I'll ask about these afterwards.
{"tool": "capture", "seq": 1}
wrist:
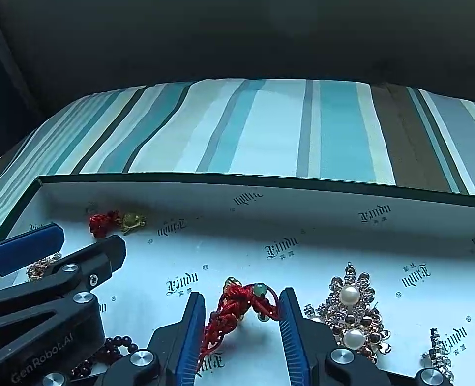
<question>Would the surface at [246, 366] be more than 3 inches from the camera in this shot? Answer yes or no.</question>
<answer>Yes.</answer>
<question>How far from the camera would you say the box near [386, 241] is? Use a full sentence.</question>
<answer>The box near [386, 241] has a depth from the camera of 6.0 inches.</answer>
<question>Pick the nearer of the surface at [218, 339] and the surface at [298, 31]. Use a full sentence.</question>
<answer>In the comparison between the surface at [218, 339] and the surface at [298, 31], the closer to the camera is the surface at [218, 339].</answer>
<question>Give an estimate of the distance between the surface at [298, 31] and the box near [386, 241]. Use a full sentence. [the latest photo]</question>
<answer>As the crow flies, the surface at [298, 31] to the box near [386, 241] is 19.0 inches.</answer>
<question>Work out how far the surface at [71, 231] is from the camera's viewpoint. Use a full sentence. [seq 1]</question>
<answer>From where the picture was taken, the surface at [71, 231] is about 8.1 inches away.</answer>
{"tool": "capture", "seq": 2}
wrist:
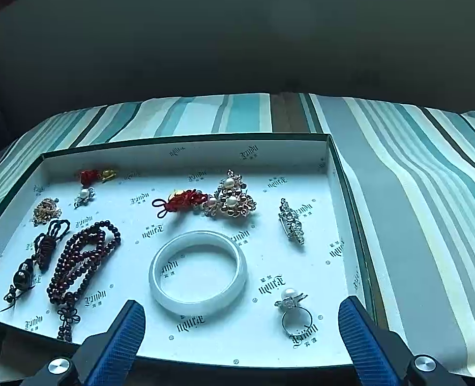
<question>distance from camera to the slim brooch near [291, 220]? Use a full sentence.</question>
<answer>The range from the camera to the slim brooch near [291, 220] is 8.9 inches.</answer>
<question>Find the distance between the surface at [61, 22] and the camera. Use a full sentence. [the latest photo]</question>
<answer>The surface at [61, 22] appears at a camera distance of 23.3 inches.</answer>
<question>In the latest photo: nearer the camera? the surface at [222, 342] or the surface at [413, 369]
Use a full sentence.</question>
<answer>Of the surface at [222, 342] and the surface at [413, 369], the lower depth value goes to the surface at [413, 369].</answer>
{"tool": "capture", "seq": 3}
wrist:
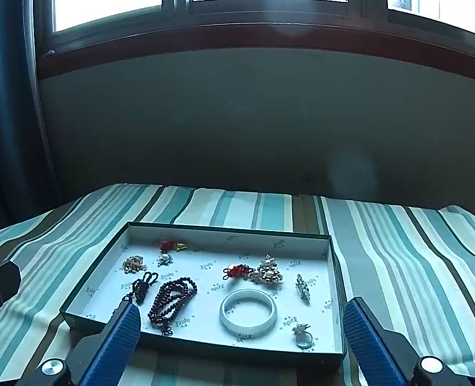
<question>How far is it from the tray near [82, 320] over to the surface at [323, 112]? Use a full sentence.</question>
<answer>Going straight from the tray near [82, 320] to the surface at [323, 112] covers 29.6 inches.</answer>
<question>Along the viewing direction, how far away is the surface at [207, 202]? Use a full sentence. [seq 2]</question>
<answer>Relative to the camera, the surface at [207, 202] sits at a depth of 9.9 inches.</answer>
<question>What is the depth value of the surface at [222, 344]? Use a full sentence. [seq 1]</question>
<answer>Relative to the camera, the surface at [222, 344] sits at a depth of 5.2 inches.</answer>
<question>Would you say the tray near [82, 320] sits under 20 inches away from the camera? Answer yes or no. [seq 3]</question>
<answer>Yes.</answer>
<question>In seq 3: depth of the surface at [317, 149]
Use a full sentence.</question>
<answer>The surface at [317, 149] is at a depth of 33.2 inches.</answer>
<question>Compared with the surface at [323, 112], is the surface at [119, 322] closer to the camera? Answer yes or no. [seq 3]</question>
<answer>Yes.</answer>
